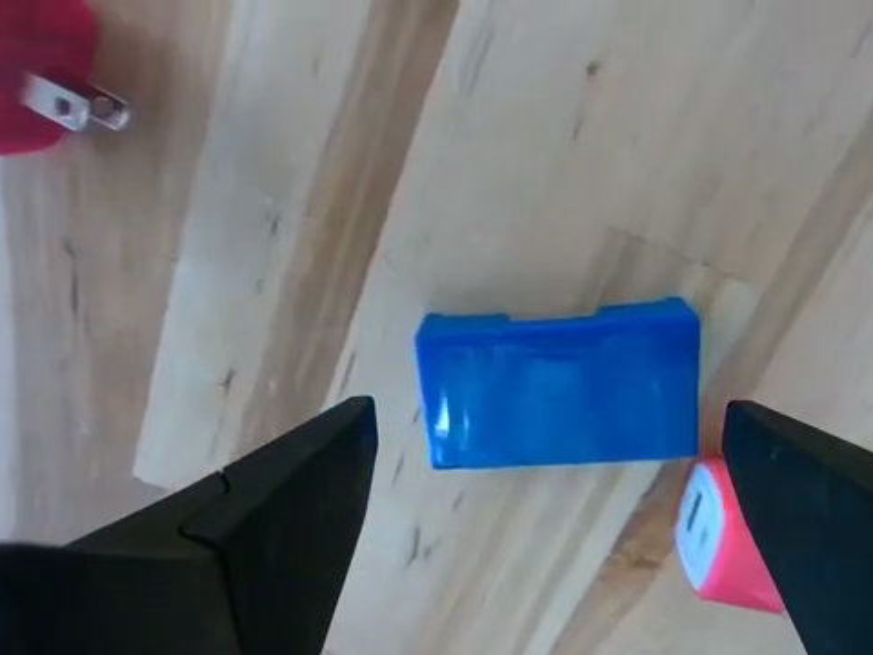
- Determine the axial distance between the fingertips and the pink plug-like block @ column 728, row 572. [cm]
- 0.9 cm
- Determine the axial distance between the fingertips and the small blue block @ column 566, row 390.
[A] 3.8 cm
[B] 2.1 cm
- [B]
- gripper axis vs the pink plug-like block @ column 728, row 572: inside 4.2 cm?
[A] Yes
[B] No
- [B]
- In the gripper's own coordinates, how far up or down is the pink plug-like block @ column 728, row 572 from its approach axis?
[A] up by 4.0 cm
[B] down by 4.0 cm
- [B]
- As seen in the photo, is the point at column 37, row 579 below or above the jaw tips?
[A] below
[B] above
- [A]
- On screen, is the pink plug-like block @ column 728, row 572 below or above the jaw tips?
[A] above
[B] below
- [B]
